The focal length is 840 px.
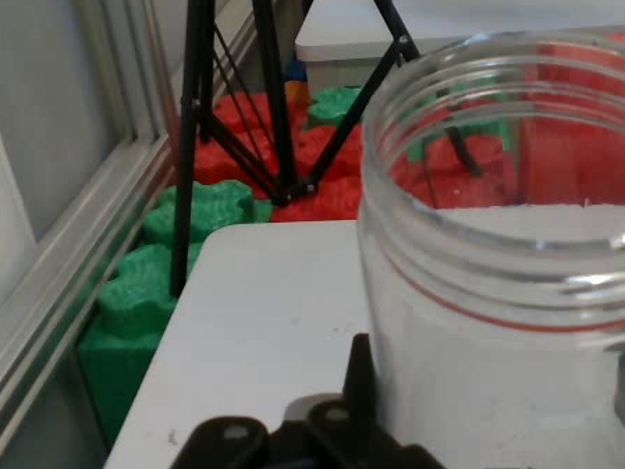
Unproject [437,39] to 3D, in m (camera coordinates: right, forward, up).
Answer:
(0.193, 1.291, 0.301)

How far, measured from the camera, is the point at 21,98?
89.6 centimetres

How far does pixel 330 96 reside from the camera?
50.09 inches

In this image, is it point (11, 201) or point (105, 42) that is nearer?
point (11, 201)

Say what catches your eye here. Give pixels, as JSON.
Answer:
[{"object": "jar", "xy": [549, 269]}]

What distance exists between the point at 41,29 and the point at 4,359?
0.401 m

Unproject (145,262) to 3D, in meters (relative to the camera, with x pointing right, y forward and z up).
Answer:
(-0.177, 0.905, -0.030)

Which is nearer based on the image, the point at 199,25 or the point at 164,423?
the point at 164,423

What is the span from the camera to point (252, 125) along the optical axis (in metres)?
1.211

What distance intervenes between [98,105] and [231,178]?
7.49 inches

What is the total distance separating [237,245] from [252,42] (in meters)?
0.940

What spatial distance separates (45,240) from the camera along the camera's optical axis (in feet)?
2.912

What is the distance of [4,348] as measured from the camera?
28.68 inches

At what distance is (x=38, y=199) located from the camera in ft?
3.022

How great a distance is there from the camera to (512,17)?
4.388 ft

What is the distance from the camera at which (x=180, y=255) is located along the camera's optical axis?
83.0cm

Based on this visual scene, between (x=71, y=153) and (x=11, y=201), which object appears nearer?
(x=11, y=201)

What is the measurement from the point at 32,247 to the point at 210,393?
36.3cm
